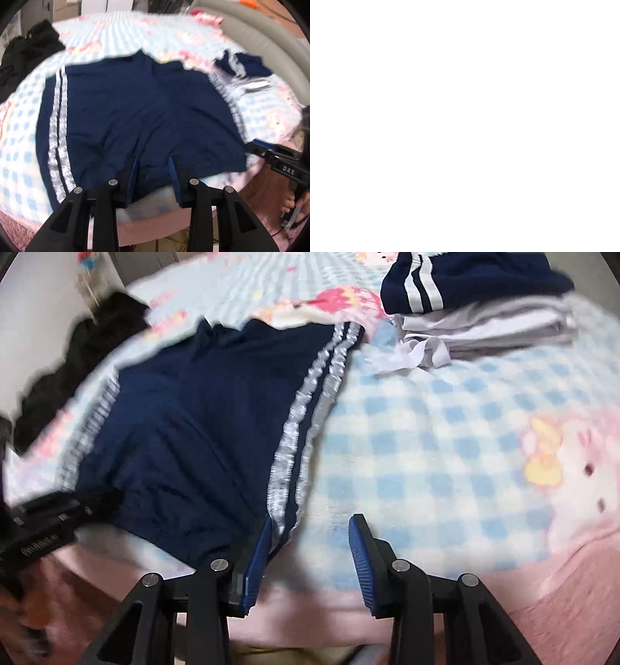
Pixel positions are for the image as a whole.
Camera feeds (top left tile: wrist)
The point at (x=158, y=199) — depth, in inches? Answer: 4.4 inches
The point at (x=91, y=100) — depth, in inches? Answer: 5.8 inches
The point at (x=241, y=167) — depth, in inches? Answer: 5.5 inches
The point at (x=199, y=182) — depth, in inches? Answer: 2.9 inches
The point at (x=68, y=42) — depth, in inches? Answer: 10.1 inches
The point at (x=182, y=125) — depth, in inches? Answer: 6.1 inches
